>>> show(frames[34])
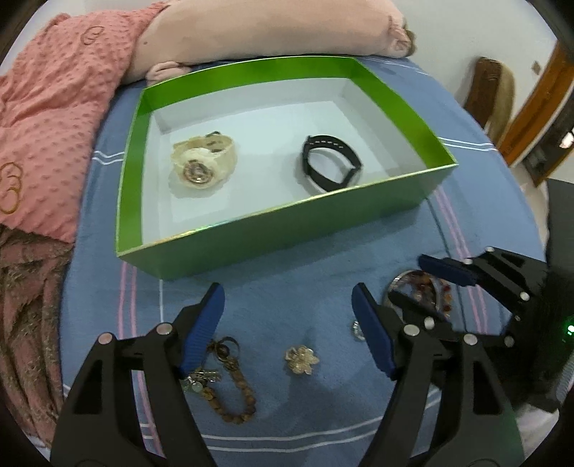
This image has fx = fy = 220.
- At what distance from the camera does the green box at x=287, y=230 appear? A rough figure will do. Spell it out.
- One hundred fifty millimetres.
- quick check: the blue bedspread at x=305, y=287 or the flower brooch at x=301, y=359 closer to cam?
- The flower brooch.
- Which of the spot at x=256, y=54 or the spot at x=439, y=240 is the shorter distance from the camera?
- The spot at x=439, y=240.
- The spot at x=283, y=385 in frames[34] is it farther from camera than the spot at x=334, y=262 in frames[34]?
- No.
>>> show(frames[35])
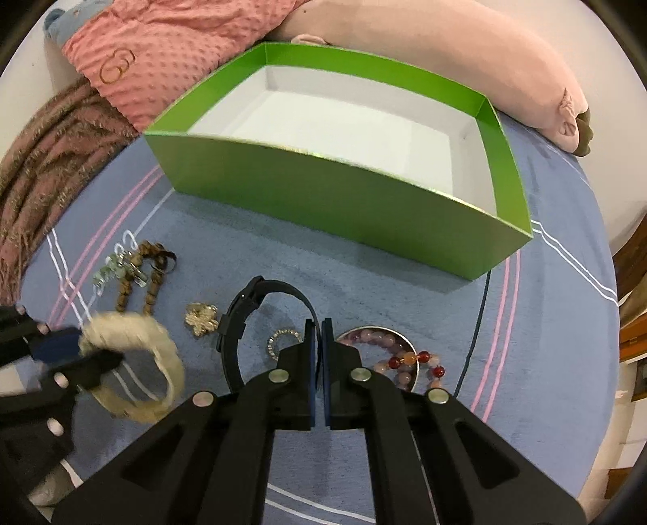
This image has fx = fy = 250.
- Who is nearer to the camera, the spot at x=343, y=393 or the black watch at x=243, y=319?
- The spot at x=343, y=393.
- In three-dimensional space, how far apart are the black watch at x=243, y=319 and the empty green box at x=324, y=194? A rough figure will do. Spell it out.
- Eighty-seven millimetres.
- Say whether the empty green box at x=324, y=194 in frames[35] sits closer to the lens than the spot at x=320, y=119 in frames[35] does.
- Yes.
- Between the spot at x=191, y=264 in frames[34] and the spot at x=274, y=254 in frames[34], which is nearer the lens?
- The spot at x=191, y=264 in frames[34].
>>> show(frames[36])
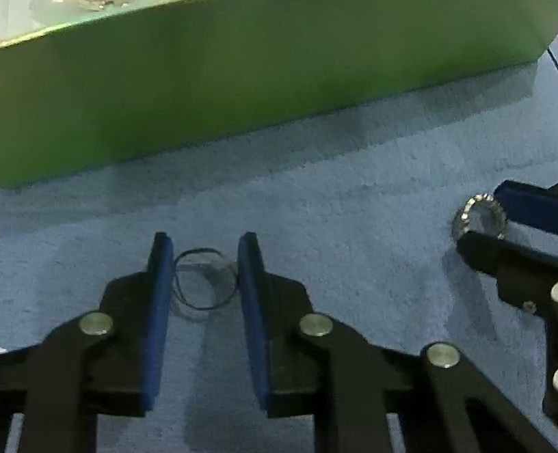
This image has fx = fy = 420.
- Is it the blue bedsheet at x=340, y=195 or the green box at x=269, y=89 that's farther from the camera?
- The blue bedsheet.
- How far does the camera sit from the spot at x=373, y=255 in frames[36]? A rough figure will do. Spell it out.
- One hundred forty-seven millimetres.
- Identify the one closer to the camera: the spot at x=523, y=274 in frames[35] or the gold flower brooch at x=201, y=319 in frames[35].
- The gold flower brooch at x=201, y=319 in frames[35].
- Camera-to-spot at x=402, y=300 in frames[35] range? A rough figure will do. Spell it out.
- One hundred sixty-five millimetres.
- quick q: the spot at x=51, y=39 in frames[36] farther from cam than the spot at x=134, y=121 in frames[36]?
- No.
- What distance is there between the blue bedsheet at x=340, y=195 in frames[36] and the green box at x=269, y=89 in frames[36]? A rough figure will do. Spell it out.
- Forty-seven millimetres.
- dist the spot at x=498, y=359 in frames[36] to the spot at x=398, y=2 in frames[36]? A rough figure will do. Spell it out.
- One hundred thirty millimetres.
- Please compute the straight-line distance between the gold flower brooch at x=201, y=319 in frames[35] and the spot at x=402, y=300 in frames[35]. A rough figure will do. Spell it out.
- One hundred thirty-four millimetres.
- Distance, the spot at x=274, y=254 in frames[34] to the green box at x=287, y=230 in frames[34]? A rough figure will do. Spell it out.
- Forty-one millimetres.
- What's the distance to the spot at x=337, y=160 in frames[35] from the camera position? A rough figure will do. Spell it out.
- One hundred eighteen millimetres.
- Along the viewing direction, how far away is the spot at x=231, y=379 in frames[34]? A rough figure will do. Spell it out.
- One hundred thirty-eight millimetres.
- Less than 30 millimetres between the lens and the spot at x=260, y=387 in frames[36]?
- No.
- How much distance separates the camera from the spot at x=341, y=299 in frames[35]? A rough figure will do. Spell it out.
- One hundred sixty-four millimetres.
